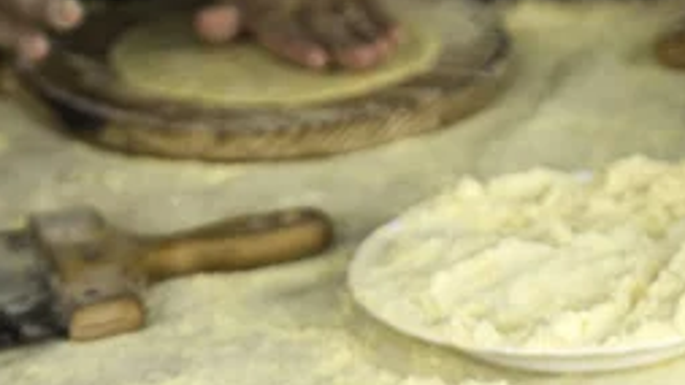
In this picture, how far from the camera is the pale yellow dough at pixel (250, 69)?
Somewhere near 1.64 m.
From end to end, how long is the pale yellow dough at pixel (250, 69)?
Roughly 0.18 m at its longest.
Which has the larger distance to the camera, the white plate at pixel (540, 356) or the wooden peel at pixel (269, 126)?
Looks like the wooden peel.
